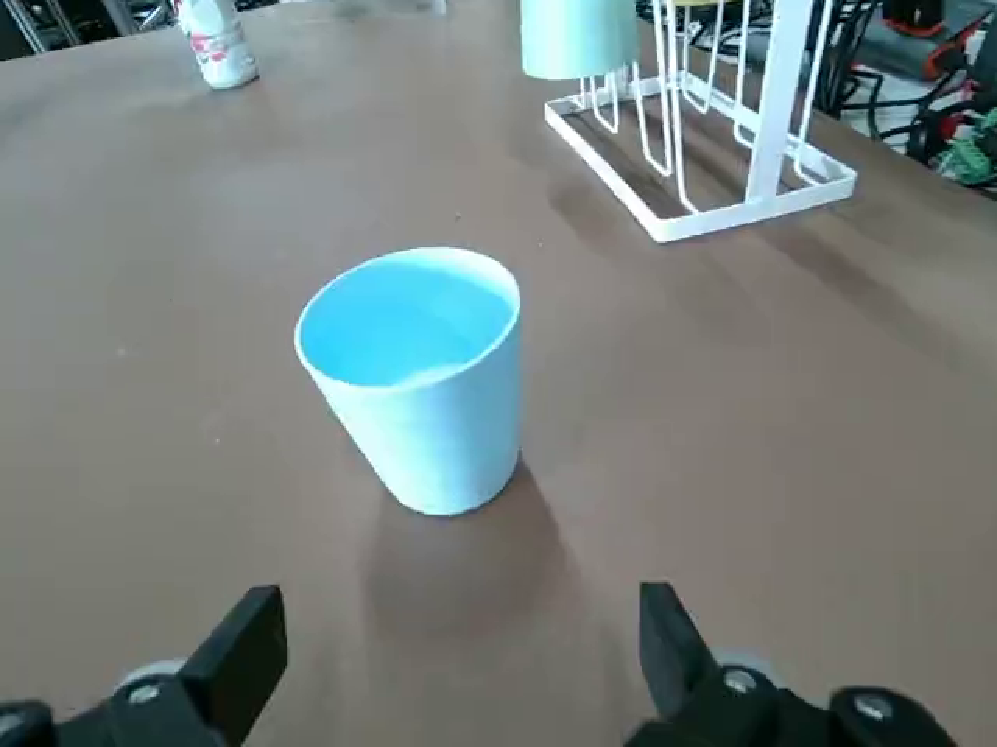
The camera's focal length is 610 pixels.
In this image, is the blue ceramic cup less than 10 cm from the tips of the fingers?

yes

